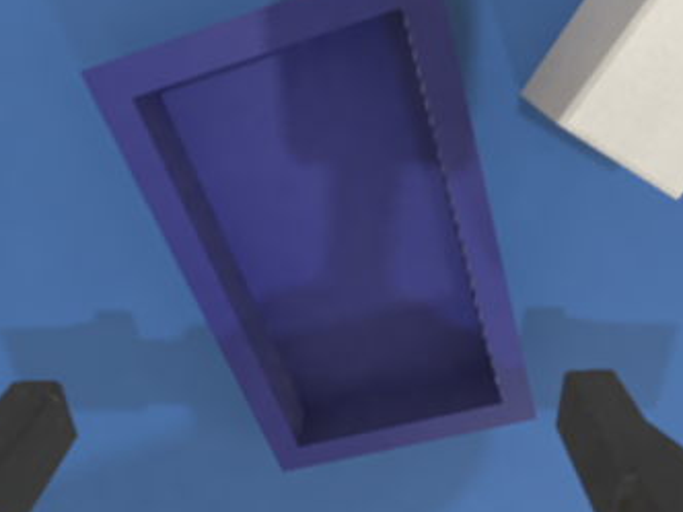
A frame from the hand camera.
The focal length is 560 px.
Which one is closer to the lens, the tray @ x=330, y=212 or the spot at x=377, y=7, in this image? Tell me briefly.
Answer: The spot at x=377, y=7 sits closer.
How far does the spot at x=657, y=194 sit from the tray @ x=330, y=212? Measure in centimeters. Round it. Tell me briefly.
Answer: 7 cm
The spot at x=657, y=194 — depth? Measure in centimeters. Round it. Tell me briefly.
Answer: About 12 cm.
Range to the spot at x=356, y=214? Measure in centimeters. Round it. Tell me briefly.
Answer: About 12 cm.
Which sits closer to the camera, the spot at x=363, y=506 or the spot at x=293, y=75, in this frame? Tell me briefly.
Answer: That's the spot at x=293, y=75.
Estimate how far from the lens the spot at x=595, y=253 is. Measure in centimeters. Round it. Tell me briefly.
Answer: Maybe 13 cm.
